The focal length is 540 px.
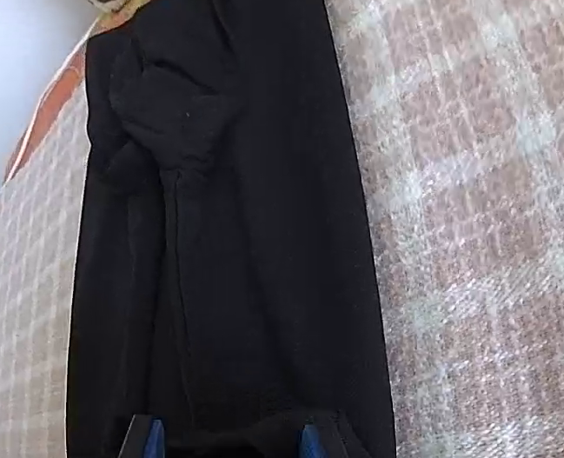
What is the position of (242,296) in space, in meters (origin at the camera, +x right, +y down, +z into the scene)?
(-0.013, 0.023, 0.184)

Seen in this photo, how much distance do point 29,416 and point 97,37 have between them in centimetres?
29.1

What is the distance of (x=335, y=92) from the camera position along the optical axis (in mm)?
185

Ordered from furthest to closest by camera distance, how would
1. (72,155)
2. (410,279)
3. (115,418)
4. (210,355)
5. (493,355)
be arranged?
(72,155) > (115,418) > (210,355) > (410,279) > (493,355)

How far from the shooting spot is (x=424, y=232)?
15.0 centimetres

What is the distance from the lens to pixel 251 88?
221 mm

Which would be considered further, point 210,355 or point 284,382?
point 210,355

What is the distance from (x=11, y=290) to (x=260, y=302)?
36.8 centimetres

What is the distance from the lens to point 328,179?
0.17 meters

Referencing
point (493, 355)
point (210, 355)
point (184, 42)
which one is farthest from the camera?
point (184, 42)

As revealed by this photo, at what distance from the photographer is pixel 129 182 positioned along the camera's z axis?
26.1cm

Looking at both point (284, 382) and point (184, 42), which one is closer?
point (284, 382)

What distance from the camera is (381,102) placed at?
0.577 ft

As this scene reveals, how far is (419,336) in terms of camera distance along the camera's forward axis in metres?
0.14

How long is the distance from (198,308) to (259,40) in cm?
11.8

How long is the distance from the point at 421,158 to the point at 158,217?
13.4 cm

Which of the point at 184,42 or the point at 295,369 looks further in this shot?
the point at 184,42

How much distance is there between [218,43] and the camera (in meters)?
0.26

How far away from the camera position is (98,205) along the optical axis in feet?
1.00

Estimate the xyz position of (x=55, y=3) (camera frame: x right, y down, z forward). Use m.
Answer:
(-0.244, -0.262, 0.534)

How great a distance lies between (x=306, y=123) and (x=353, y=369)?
0.09 meters

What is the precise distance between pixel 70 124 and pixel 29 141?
17.6 centimetres

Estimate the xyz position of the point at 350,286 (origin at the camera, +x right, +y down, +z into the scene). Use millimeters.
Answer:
(19, 16, 152)
